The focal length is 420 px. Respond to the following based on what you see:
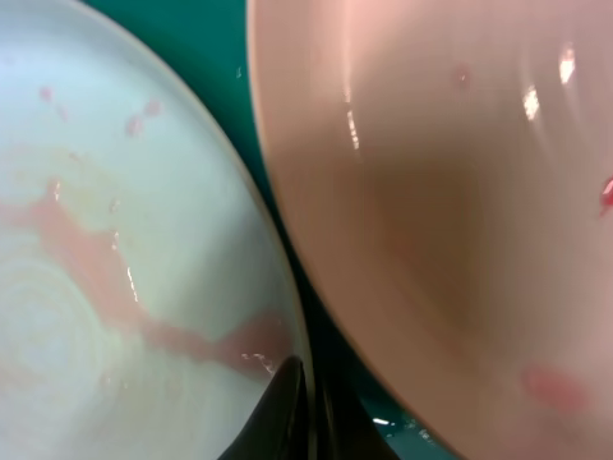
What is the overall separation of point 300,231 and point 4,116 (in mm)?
86

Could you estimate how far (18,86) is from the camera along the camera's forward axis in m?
0.106

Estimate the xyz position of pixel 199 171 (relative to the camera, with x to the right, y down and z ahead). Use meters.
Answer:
(-0.024, -0.013, 0.095)

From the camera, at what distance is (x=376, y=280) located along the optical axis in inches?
3.61

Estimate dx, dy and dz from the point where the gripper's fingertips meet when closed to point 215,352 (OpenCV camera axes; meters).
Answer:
(-0.023, -0.005, 0.006)

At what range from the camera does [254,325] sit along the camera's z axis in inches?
3.82

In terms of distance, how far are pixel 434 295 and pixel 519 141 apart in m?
0.037

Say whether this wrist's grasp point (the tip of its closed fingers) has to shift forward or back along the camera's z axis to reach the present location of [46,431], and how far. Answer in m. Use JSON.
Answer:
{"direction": "forward", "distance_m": 0.028}

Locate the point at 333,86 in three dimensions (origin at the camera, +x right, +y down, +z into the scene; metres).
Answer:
(0.006, -0.032, 0.091)

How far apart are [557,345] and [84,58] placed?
126 mm

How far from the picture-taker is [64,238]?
108 millimetres

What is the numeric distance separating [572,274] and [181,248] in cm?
8.6

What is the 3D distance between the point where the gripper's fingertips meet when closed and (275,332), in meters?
0.013

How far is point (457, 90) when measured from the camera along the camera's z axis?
86mm

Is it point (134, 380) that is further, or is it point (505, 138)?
point (134, 380)

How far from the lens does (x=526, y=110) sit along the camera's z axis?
83 mm

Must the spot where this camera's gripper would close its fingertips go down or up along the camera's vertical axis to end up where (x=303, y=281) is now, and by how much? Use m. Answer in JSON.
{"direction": "up", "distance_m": 0.023}

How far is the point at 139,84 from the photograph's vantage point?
0.316 ft

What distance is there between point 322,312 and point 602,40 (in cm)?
7.8

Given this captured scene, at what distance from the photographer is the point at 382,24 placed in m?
0.088

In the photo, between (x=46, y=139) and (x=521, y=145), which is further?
(x=46, y=139)

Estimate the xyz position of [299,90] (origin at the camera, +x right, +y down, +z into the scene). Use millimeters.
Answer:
(-2, -31, 90)

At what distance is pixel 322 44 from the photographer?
90mm

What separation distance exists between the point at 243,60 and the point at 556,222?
0.077 m
